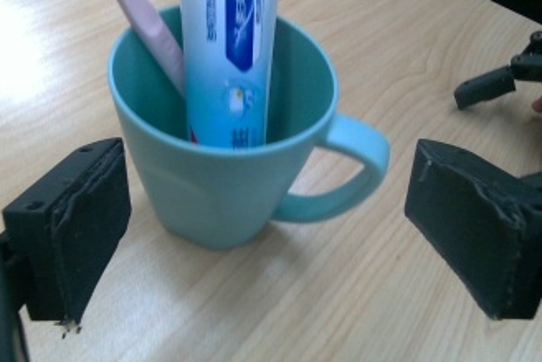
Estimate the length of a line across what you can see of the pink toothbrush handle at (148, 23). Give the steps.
Real span: about 1.1 cm
Opposite edges: (136, 32), (159, 17)
Span in the image = sqrt((159 - 136)^2 + (32 - 17)^2) = 27 px
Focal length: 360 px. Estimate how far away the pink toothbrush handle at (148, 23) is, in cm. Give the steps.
Distance = focal length * real span / span in the image = 360 * 1.1 / 27 = 14.7 cm
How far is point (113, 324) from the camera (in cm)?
17.2
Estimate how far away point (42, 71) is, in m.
0.260
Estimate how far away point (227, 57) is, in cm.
13.2
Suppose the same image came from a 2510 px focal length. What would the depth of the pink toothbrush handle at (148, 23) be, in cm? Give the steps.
Distance = focal length * real span / span in the image = 2510 * 1.1 / 27 = 102.3 cm
